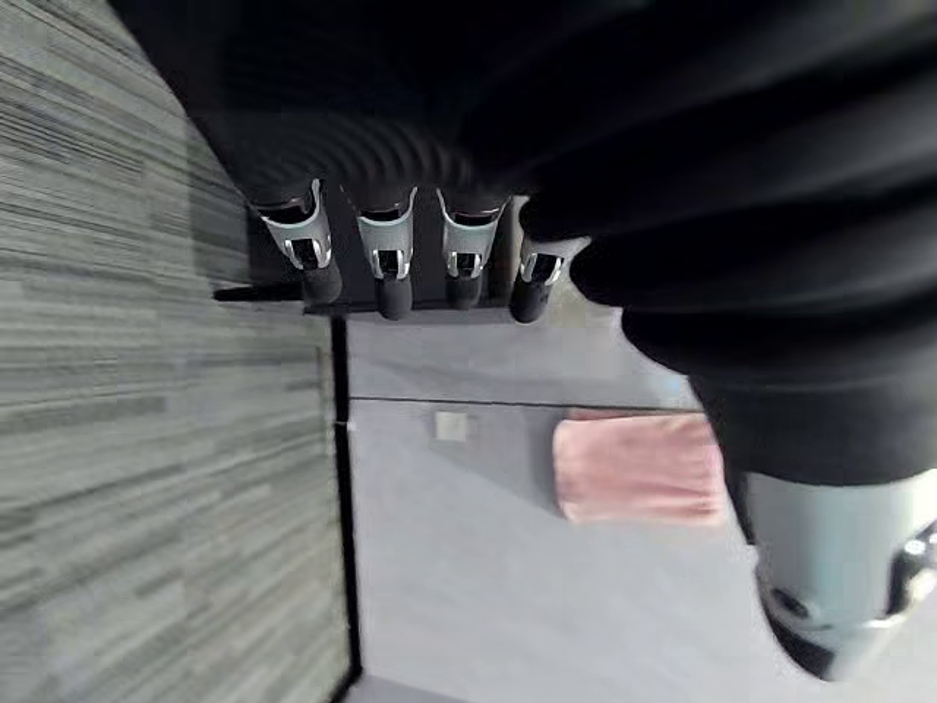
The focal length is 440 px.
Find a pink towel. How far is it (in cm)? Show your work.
Location: (646, 467)
Endpoints: (638, 517), (641, 416)
Size in pixels = √((641 − 638)² + (517 − 416)²) = 101 px
Physical size ≈ 24.3 cm
Depth = focal length × physical size / size in pixels = 440 × 24.3 / 101 = 105.9 cm
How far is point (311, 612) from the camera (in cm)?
128.9
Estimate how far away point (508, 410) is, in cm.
113.8
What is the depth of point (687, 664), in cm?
107.4
